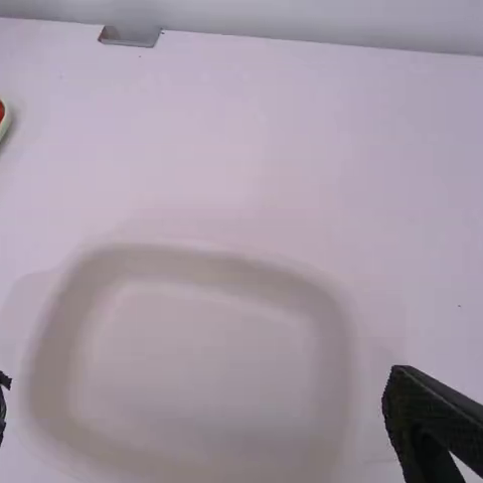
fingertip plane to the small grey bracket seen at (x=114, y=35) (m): 0.42
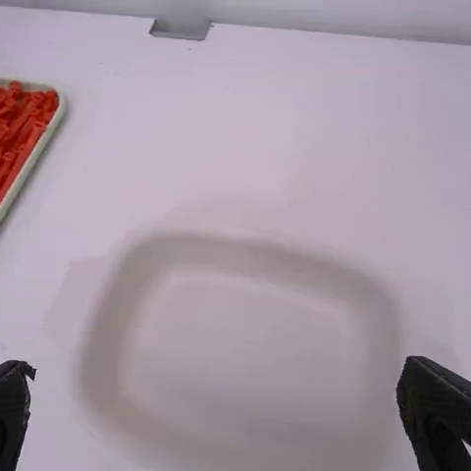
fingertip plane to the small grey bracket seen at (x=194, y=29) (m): 0.42
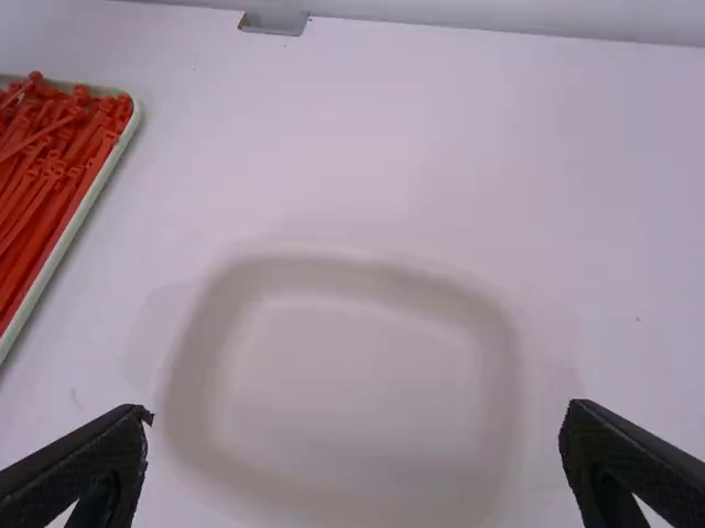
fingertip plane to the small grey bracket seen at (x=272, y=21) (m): 0.43
